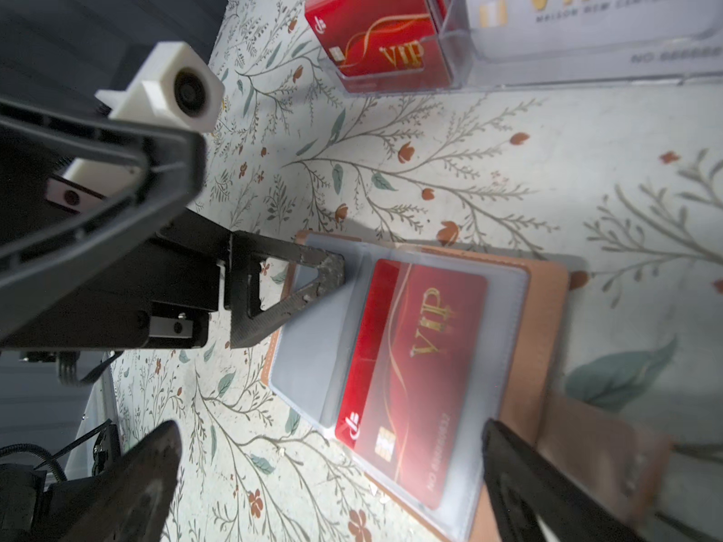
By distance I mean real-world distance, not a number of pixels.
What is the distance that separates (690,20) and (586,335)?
0.092m

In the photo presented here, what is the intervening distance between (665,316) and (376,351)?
0.099 meters

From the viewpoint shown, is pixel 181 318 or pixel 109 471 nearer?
pixel 109 471

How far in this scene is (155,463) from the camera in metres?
0.074

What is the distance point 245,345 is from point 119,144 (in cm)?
12.1

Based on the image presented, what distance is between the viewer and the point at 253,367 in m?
0.230

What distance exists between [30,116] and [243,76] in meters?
0.366

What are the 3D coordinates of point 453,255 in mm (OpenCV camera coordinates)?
(40, -7, 140)

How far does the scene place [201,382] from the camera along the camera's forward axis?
0.279 m

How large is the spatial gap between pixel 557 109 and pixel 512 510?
0.135 meters

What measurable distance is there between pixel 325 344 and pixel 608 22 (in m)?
0.164

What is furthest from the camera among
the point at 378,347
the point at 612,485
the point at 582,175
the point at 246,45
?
the point at 246,45

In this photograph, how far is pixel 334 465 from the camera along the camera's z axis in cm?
16.4

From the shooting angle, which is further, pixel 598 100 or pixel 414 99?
pixel 414 99

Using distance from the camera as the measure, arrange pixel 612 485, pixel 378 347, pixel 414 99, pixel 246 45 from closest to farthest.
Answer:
pixel 612 485 < pixel 378 347 < pixel 414 99 < pixel 246 45

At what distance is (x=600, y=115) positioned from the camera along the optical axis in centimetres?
12.2

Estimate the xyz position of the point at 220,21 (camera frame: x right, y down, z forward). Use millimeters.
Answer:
(-263, -435, 536)

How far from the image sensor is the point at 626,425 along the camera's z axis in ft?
0.332

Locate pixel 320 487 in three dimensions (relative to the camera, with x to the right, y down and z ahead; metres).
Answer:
(-0.023, 0.111, 0.167)

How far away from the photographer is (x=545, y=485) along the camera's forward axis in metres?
0.075

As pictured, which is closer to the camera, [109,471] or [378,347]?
[109,471]

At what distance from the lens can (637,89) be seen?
0.382 feet

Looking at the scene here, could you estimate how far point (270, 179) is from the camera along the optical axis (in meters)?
0.274
